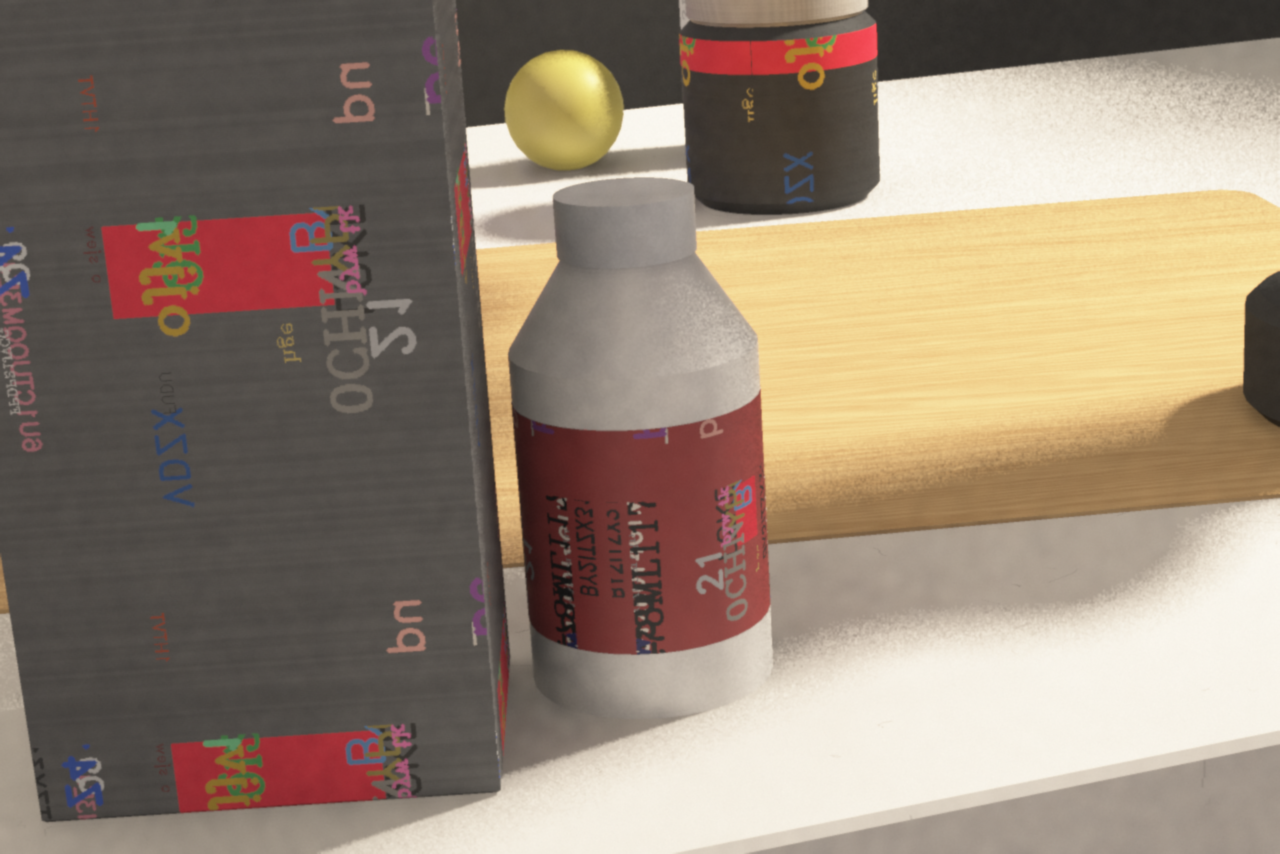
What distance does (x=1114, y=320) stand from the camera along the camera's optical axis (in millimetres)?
761

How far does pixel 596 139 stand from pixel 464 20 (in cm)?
29.0

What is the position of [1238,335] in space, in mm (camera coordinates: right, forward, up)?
(195, 735, 30)

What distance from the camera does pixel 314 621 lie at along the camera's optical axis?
0.441m

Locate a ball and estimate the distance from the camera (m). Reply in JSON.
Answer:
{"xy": [564, 110], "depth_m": 1.045}

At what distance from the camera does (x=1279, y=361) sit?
2.067 feet

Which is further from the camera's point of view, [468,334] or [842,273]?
[842,273]

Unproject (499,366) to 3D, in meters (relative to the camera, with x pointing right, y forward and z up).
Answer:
(-0.047, 0.752, 0.020)

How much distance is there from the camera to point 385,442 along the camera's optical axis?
43.1 centimetres

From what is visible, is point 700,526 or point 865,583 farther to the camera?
point 865,583

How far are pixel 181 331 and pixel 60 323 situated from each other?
2.3cm

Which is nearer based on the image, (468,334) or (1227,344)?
(468,334)

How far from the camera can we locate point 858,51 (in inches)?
37.19

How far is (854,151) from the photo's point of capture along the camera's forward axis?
3.129ft

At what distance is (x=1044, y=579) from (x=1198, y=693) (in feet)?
0.238

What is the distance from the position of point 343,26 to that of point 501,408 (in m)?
0.306

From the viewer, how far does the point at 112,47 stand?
0.407m

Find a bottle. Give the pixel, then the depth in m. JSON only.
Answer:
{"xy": [640, 464], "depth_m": 0.466}

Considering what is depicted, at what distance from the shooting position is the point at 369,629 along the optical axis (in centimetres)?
44.2
